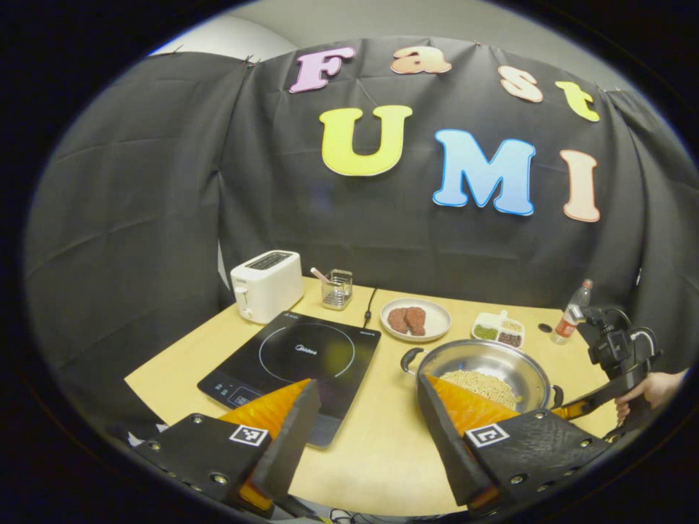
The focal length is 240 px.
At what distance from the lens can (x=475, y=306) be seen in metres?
0.758

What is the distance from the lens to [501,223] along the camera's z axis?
2.237 feet

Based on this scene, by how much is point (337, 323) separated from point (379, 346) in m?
0.130

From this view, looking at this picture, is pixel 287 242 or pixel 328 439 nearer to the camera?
pixel 328 439

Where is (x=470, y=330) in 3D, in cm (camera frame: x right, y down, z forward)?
(36.5, 23.7, 61.4)

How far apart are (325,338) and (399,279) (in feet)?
1.478

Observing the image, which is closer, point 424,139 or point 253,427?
point 253,427

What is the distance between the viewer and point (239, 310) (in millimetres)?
629

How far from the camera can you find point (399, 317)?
26.38 inches

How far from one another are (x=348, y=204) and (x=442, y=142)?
43.1cm

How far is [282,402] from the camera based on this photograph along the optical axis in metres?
0.111

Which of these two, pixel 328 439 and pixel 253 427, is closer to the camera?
pixel 253 427

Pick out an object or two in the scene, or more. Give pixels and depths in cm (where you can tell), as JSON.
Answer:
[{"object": "white toaster", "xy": [265, 285], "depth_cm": 58.5}, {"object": "pot", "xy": [480, 354], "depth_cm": 45.3}, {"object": "cooktop", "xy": [297, 354], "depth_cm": 46.0}, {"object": "wire basket", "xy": [337, 287]}]

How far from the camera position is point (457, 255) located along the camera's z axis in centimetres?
77.1

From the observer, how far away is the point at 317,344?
49.8 centimetres

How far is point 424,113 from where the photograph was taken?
63.7 cm

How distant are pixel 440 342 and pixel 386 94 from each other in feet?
3.202

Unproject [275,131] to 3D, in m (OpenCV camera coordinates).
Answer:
(-0.335, -0.643, 0.827)
